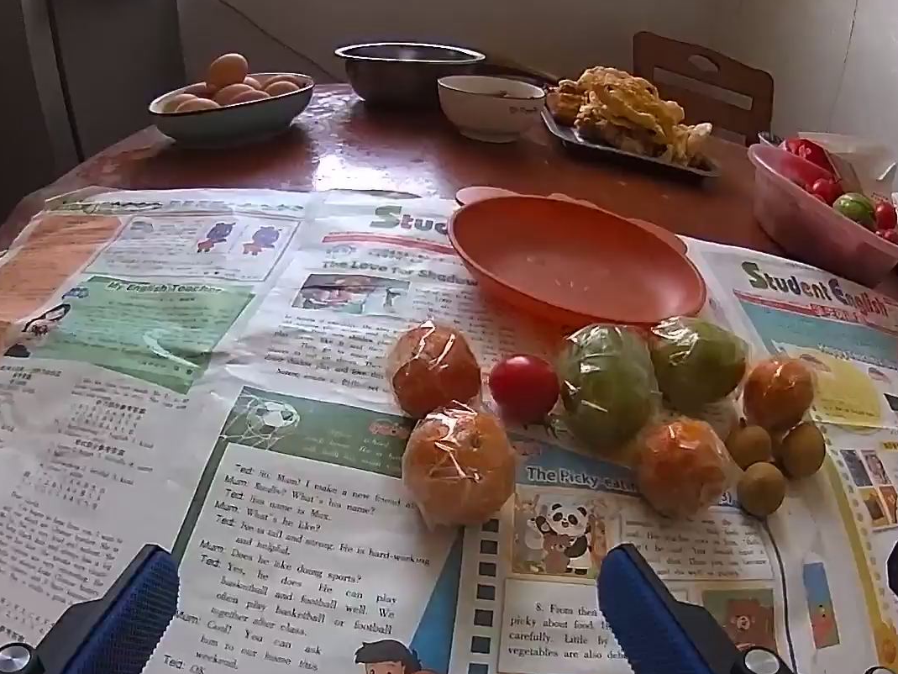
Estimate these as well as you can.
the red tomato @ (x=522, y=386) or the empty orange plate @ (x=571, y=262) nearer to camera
the red tomato

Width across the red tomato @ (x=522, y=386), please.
2.9 centimeters

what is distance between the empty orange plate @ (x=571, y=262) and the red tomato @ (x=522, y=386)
14.4 centimeters

